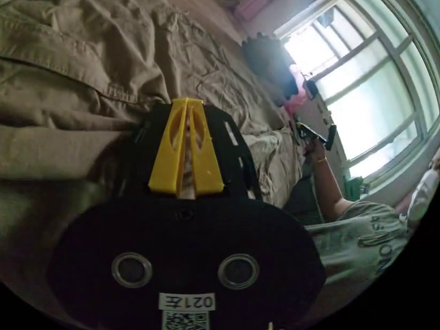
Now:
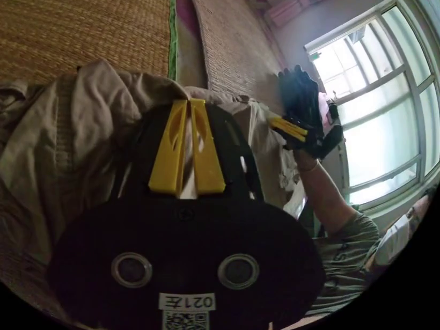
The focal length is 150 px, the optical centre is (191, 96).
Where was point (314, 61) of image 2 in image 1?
[284, 45]
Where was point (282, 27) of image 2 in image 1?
[251, 19]
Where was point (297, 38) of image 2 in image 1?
[266, 27]
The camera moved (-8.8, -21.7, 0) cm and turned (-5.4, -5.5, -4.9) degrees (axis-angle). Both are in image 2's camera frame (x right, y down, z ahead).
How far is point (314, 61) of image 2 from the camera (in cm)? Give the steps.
Same point in image 1: (284, 45)
Lens distortion: too large to triangulate
Estimated depth ≈ 132.8 cm
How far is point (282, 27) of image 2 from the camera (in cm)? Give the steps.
Same point in image 1: (251, 19)
Lens distortion: too large to triangulate
Estimated depth ≈ 149.3 cm
